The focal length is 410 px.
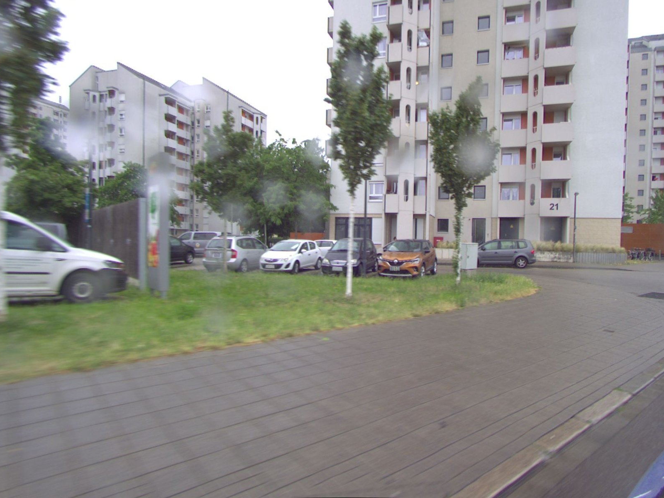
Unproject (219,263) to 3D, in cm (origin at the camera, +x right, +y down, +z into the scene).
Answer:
(-436, 54, 1617)

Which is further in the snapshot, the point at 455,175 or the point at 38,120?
the point at 455,175

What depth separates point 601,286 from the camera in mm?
12880

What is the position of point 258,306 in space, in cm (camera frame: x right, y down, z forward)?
(-140, 107, 795)

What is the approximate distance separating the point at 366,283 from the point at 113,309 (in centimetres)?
757

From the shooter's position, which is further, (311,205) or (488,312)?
(311,205)

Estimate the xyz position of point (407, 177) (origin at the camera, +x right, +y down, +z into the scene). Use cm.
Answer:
(550, -500, 2974)

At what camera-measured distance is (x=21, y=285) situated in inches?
298

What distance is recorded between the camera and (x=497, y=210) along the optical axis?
32299 millimetres

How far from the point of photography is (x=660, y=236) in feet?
149

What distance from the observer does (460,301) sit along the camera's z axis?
8925 mm

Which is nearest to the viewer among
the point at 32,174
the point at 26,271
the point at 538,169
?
the point at 26,271

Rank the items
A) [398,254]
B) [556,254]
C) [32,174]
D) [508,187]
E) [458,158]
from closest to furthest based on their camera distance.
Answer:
[458,158] < [398,254] < [32,174] < [556,254] < [508,187]

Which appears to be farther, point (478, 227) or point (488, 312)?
point (478, 227)

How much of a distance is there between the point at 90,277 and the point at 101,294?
1.17 feet

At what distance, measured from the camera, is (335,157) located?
29.0ft

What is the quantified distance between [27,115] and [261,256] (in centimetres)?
1282

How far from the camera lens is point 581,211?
30.3 meters

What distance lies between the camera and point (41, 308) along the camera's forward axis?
7371 millimetres

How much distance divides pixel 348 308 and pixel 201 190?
9840 mm

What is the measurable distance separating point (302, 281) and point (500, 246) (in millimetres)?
14397

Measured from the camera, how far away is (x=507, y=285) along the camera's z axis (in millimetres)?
11098

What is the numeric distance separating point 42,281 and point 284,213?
2725cm
